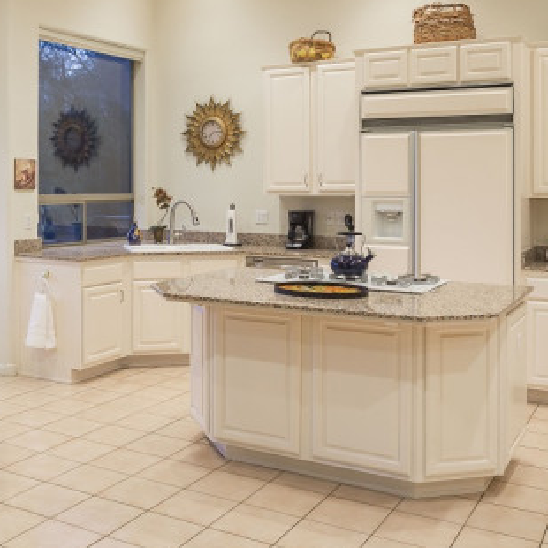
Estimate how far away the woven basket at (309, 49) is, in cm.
586.3
